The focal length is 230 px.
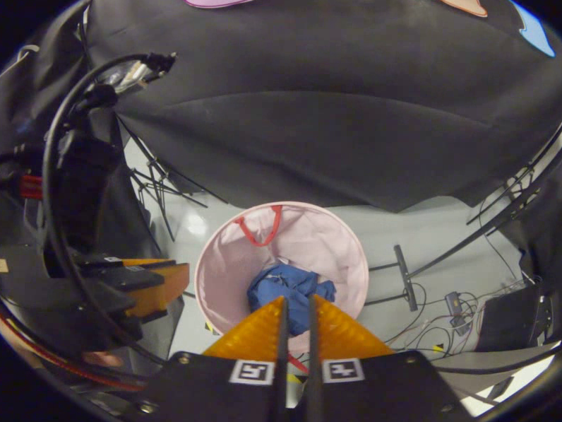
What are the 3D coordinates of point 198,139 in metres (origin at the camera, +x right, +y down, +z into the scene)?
(-0.269, -0.259, 0.664)

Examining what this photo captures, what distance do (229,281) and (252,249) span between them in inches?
5.08

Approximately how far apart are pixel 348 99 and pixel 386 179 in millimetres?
394

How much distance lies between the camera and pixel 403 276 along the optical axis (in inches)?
32.83

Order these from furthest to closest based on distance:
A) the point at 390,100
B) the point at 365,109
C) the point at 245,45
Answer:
the point at 365,109
the point at 390,100
the point at 245,45

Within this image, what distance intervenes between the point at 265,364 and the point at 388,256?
0.993 meters

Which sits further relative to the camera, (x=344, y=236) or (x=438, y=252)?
(x=438, y=252)

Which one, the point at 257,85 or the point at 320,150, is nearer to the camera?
the point at 257,85

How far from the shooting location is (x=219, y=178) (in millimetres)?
879

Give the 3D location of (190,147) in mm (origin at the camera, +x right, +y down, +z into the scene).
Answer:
(-313, -245, 708)

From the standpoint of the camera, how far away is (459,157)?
527mm

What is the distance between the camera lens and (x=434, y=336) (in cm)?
65.7

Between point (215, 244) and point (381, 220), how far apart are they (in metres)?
0.789

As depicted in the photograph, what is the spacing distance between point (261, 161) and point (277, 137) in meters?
0.144

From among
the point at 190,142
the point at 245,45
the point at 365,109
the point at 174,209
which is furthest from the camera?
the point at 174,209

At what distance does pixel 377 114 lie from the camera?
18.61 inches

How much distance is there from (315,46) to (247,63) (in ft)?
0.525

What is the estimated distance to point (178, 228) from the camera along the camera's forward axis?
1125mm

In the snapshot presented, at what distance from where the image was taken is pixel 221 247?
55.9cm

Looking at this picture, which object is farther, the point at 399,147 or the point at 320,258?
the point at 320,258

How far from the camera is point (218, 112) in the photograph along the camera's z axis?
1.796 ft

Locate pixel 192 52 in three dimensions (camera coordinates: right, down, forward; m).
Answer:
(-0.223, -0.426, 0.380)

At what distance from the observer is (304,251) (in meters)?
0.725
